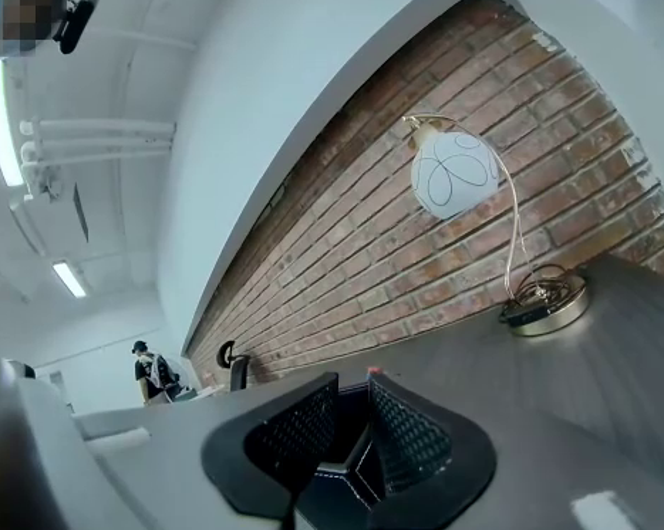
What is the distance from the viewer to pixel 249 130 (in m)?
0.69

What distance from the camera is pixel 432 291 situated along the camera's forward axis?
50.6cm

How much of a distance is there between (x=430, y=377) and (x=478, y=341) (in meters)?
0.11

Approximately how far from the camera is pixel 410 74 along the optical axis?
42.7 centimetres

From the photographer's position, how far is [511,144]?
327 millimetres

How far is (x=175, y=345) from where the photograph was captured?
11.175ft

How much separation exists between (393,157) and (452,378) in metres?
0.52

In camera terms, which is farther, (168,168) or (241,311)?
(168,168)

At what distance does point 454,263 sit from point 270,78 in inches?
31.46

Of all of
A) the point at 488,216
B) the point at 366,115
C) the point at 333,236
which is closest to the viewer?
the point at 488,216

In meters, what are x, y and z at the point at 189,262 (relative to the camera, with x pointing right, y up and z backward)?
(-1.036, 0.025, -1.433)

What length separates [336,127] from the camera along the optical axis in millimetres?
605

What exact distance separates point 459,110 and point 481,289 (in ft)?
1.38

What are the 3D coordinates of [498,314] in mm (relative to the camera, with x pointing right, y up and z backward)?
(346, -104, -365)

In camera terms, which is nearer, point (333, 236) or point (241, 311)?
point (333, 236)

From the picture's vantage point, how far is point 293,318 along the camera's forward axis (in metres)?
0.92

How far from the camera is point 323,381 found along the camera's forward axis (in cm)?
9.5

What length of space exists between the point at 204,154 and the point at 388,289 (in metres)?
1.14

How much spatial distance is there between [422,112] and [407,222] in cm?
28.1

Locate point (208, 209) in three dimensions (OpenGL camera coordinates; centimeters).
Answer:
(-64.3, 28.7, -103.1)

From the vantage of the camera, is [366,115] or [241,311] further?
[241,311]

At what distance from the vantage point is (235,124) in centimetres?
75.0

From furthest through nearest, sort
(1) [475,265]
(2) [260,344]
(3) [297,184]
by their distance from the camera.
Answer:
(2) [260,344], (3) [297,184], (1) [475,265]
